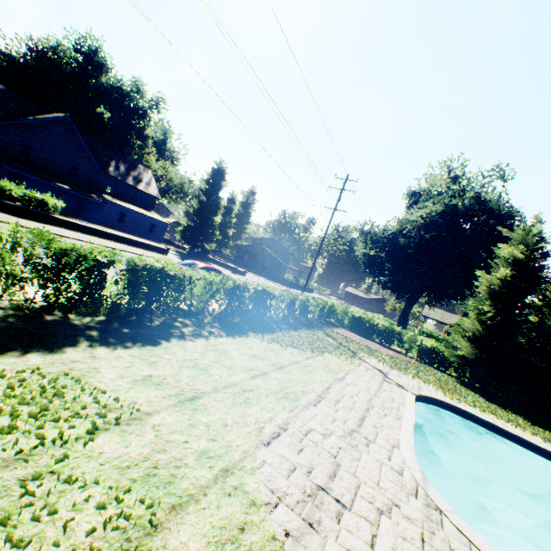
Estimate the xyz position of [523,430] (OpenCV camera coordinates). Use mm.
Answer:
(11100, 6945, 12312)

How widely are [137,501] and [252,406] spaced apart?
2994 millimetres

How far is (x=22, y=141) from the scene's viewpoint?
31234 millimetres

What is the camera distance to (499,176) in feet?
106

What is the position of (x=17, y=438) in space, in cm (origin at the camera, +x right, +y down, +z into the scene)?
(-291, 184, 311)

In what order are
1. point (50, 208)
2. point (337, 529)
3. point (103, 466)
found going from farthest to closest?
point (50, 208) → point (337, 529) → point (103, 466)

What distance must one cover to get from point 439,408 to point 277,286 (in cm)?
3670

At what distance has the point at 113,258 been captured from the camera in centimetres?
698

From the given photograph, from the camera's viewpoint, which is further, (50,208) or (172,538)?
(50,208)

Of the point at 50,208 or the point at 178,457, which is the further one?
the point at 50,208

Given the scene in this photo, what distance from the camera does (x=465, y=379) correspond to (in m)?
21.5

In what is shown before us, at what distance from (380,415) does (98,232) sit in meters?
23.4

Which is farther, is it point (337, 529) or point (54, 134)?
point (54, 134)

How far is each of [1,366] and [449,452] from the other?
51.4ft

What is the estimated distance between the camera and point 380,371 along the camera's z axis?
1339 cm

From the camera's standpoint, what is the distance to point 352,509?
13.2 feet

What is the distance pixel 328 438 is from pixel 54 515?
454cm

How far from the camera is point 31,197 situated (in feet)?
60.4

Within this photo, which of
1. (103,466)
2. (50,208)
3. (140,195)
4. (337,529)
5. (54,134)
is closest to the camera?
(103,466)

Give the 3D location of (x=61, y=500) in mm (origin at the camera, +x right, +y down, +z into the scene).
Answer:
(-2110, 2220, 2717)

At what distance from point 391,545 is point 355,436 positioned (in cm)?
250

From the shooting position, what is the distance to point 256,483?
3.83 m

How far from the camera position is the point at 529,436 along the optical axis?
11.8 meters
